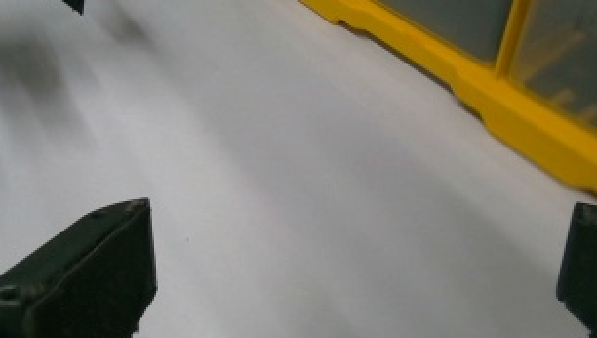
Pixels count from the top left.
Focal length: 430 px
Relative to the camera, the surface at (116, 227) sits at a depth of 76 millimetres.
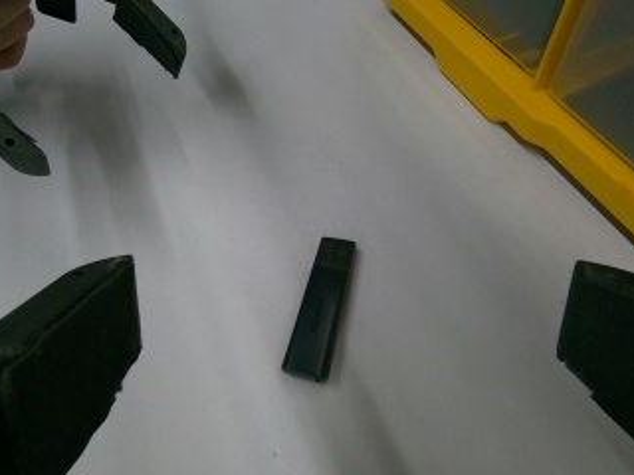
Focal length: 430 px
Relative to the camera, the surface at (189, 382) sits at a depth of 175 millimetres.
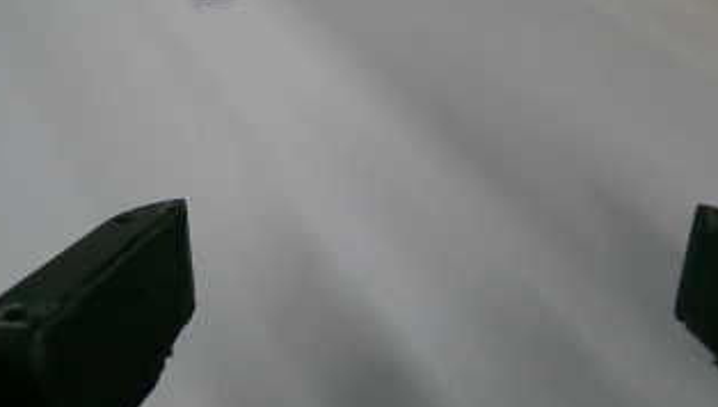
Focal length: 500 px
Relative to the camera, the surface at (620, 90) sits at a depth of 153 millimetres.
